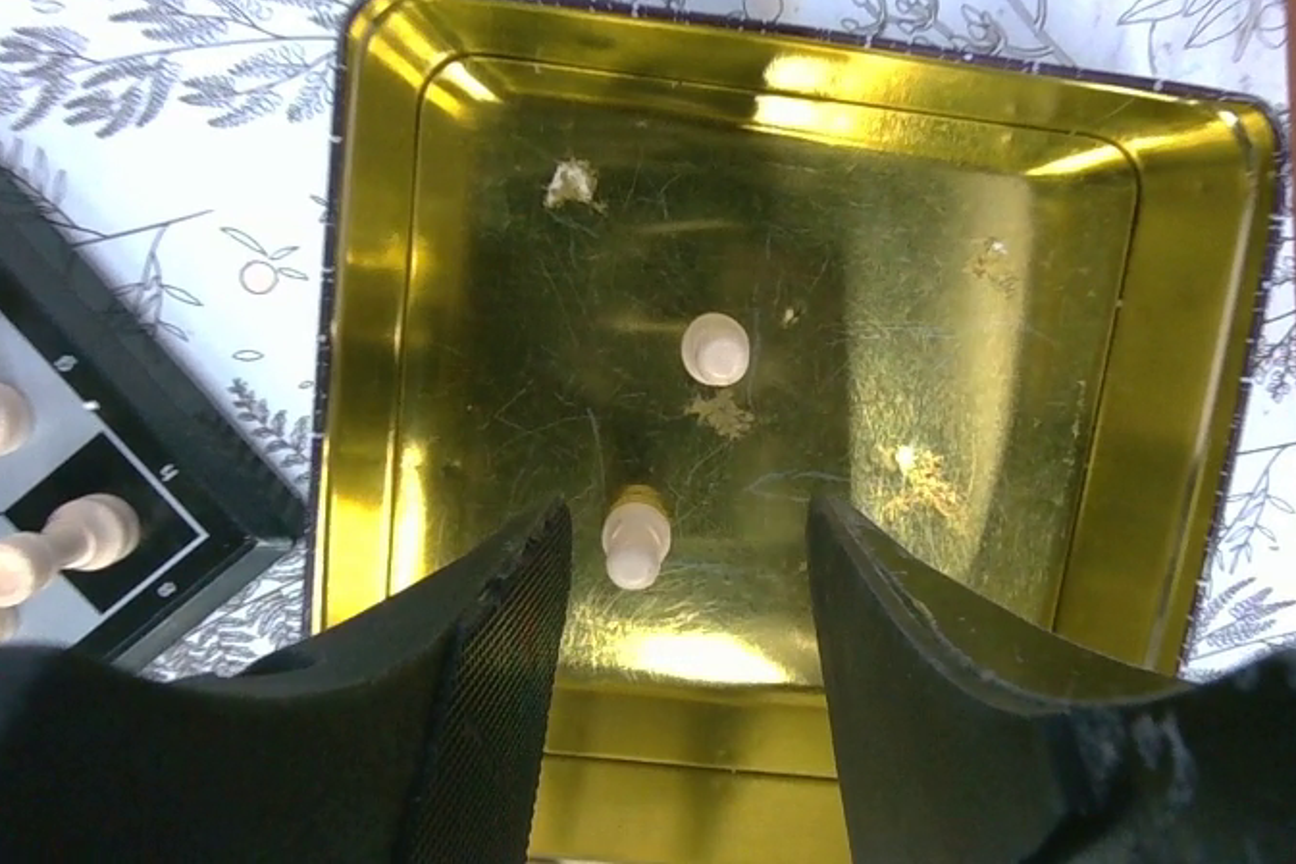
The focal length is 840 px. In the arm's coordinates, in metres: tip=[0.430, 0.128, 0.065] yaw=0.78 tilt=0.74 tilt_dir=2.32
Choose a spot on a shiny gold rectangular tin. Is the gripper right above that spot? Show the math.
Shiny gold rectangular tin: at (967, 233)
Where the gripper would land: (687, 457)
Error right in the picture ≈ 0.067 m
Error up in the picture ≈ 0.053 m
Picture right, in the arm's axes = (cos(yaw), sin(yaw)) = (cos(0.78), sin(0.78)) = (0.711, 0.703)
Picture up, in the arm's axes = (-sin(yaw), cos(yaw)) = (-0.703, 0.711)
Move = error right × picture right + error up × picture up = 0.067 × (0.711, 0.703) + 0.053 × (-0.703, 0.711) = (0.010, 0.085) m
Target = tip + move = (0.430, 0.128) + (0.010, 0.085) = (0.440, 0.213) m
Distance to move = √(0.010² + 0.085²) = 0.086 m
Lined up (within 0.02 m)? 0.086 ≥ 0.02, so no
